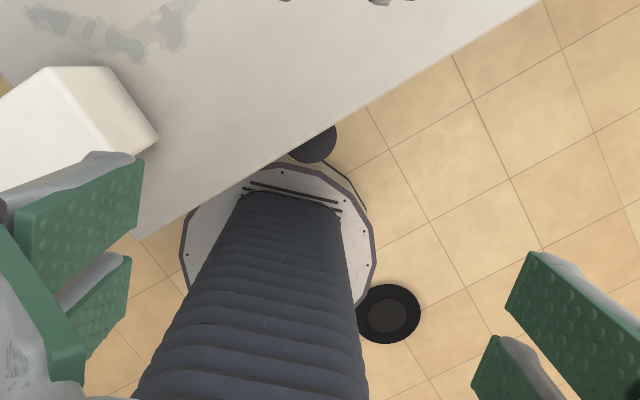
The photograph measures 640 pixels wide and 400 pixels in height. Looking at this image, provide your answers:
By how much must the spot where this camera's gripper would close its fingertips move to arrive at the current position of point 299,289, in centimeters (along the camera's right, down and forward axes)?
(-3.7, 13.1, 60.6)

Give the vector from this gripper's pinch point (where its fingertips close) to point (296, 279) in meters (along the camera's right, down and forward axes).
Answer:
(-0.043, 0.116, 0.618)

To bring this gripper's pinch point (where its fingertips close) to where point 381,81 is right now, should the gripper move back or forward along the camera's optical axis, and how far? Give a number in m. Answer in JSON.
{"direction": "forward", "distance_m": 0.313}

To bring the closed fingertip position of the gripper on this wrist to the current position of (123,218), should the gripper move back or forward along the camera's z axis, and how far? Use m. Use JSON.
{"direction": "back", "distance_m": 0.018}

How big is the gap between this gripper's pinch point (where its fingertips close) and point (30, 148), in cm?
33.7

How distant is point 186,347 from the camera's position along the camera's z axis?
1.714ft

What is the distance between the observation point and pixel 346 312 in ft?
2.33

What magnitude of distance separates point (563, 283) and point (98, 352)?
1.90 metres

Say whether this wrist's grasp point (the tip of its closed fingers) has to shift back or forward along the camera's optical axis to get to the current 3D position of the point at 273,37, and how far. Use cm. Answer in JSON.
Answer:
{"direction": "forward", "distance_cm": 29.8}

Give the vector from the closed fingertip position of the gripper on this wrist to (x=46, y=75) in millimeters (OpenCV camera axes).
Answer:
(-218, -124, 206)

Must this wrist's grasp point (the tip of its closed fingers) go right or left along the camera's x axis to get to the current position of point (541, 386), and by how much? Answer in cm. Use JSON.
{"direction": "right", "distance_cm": 5.8}

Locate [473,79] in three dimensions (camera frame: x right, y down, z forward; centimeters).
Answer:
(49.6, -38.9, 135.5)

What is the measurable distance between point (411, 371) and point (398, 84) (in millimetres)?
1532

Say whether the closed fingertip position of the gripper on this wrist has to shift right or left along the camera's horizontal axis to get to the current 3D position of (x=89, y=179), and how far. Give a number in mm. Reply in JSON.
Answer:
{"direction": "left", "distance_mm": 51}

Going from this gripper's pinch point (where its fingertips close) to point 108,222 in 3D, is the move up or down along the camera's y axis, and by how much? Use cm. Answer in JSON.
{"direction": "up", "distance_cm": 2.0}

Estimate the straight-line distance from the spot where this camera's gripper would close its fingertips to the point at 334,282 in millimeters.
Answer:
675

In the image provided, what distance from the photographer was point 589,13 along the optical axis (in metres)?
1.30

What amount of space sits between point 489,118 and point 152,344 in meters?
1.50

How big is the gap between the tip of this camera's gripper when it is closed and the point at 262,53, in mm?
354

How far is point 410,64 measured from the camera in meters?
0.43
